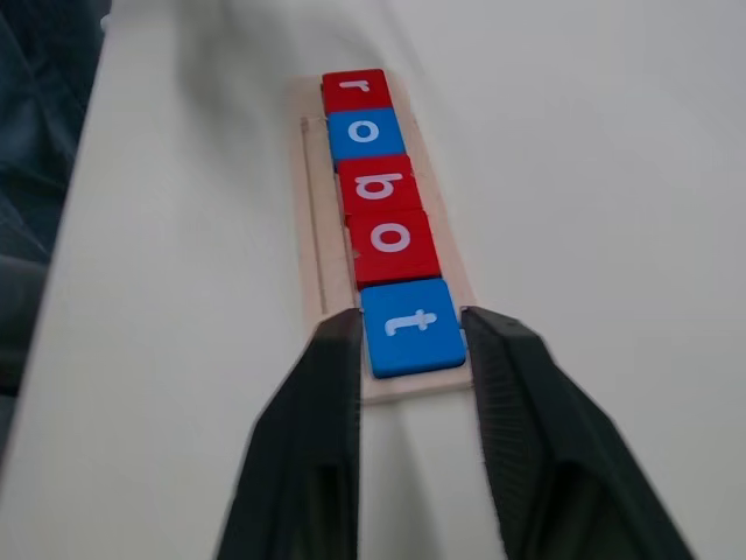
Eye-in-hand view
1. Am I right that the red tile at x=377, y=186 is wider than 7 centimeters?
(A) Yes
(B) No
(B) No
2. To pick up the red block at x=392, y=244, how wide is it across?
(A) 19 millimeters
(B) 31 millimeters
(B) 31 millimeters
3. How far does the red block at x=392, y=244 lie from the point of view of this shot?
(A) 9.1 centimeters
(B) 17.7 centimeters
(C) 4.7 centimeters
(B) 17.7 centimeters
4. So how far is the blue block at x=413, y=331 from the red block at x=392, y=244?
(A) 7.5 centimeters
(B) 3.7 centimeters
(B) 3.7 centimeters
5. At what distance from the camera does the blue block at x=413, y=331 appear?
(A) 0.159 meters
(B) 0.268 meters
(A) 0.159 meters
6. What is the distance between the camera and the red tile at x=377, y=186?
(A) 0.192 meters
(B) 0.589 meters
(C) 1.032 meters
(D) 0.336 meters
(A) 0.192 meters
